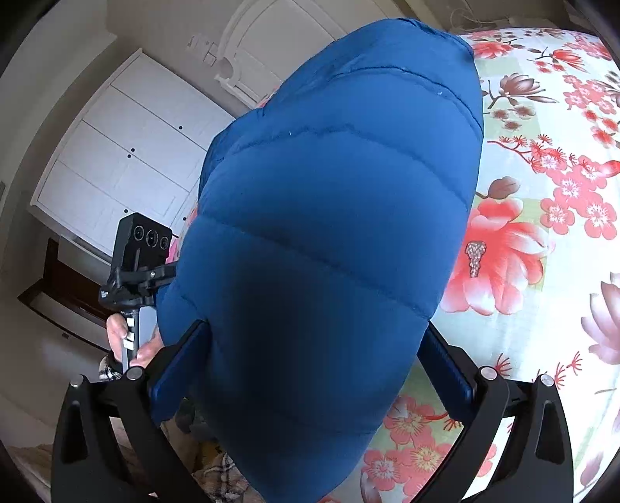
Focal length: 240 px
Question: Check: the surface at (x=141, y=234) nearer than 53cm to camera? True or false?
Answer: true

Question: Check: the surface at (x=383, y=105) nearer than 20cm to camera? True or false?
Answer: true

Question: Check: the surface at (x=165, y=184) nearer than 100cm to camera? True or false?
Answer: false

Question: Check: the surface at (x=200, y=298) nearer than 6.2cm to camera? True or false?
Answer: false

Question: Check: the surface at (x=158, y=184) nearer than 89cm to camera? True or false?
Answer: false

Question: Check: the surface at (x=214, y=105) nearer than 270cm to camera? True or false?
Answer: true

